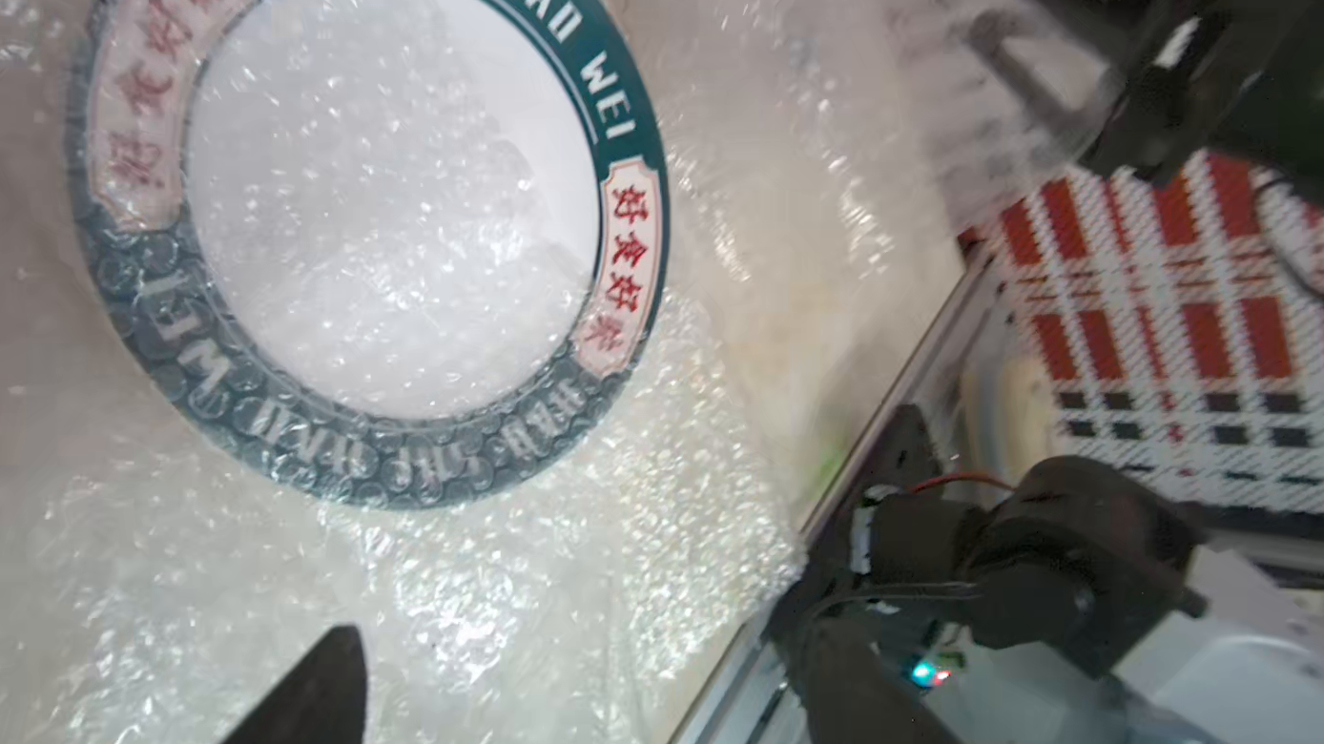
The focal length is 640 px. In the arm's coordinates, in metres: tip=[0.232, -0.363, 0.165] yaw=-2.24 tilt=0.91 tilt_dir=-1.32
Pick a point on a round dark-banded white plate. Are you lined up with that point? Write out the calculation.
Round dark-banded white plate: pixel (505, 70)
Spot straight below the gripper: (307, 547)
Gap right in the image ≈ 0.062 m
Gap up in the image ≈ 0.175 m
Image right, in the arm's axes = (cos(yaw), sin(yaw)) = (cos(-2.24), sin(-2.24)) = (-0.620, -0.784)
Image up, in the arm's axes = (-sin(yaw), cos(yaw)) = (0.784, -0.620)
Move = gap right × image right + gap up × image up = 0.062 × (-0.620, -0.784) + 0.175 × (0.784, -0.620) = (0.099, -0.157) m
New position = tip + move = (0.232, -0.363) + (0.099, -0.157) = (0.331, -0.520) m
Length of the move = √(0.099² + (-0.157)²) = 0.186 m
Lined up (within 0.02 m)? 0.186 ≥ 0.02, so no
